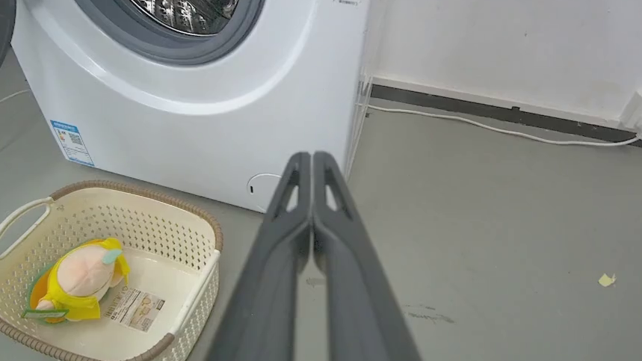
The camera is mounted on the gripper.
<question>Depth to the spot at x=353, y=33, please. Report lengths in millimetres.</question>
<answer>423 mm</answer>
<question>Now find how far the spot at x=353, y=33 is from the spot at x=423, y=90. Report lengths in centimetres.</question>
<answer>64.8 cm</answer>
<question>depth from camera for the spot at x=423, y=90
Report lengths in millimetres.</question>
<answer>1018 mm</answer>
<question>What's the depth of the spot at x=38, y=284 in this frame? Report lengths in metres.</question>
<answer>0.531 m</answer>
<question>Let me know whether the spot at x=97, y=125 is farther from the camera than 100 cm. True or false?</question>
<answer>False</answer>
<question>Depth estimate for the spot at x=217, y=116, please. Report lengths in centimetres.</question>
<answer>56.8 cm</answer>
